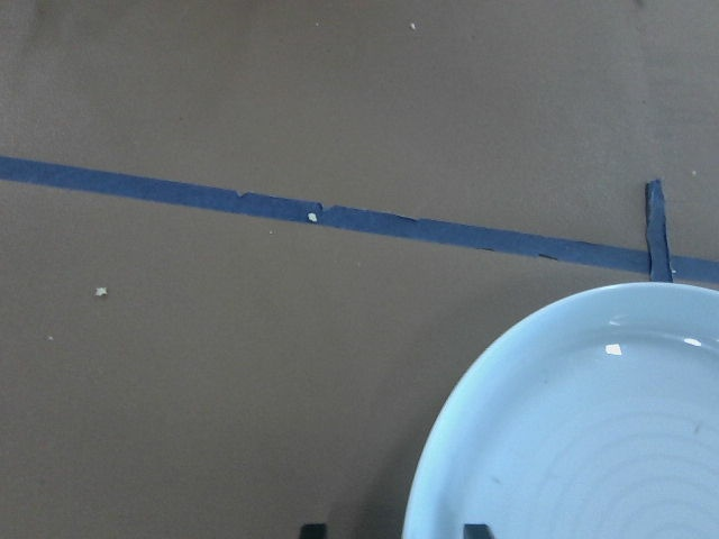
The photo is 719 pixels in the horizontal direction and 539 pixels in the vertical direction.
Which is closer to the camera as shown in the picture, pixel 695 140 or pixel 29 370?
pixel 29 370

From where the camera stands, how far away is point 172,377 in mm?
172

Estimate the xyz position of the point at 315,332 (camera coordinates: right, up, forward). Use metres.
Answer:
(-0.016, -0.021, 0.183)

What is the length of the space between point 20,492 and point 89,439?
23 millimetres

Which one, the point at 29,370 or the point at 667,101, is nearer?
the point at 29,370

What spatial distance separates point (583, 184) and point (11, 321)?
0.725ft

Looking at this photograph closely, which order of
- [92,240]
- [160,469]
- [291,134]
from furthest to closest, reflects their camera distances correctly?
[291,134], [92,240], [160,469]

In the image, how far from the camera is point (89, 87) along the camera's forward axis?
0.696 feet

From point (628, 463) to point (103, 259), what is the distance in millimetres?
192

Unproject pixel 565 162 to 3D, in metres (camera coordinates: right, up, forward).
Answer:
(0.087, 0.047, 0.222)

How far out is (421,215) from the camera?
0.672ft

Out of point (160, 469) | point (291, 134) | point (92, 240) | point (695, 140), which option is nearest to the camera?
point (160, 469)

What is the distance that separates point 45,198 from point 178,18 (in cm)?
10.0

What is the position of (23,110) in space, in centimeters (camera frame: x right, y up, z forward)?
(-13.3, 6.4, 20.5)

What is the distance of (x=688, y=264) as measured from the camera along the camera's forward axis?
0.21 m

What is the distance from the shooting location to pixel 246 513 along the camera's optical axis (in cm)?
15.9

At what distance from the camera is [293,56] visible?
22.9 cm

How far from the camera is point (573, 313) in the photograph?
0.17 m

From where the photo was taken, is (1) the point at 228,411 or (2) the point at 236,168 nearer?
(1) the point at 228,411

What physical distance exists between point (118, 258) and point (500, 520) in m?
0.15

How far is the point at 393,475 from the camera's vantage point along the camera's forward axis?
167 millimetres

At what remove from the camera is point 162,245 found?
0.622 feet

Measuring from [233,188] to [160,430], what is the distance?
91 millimetres
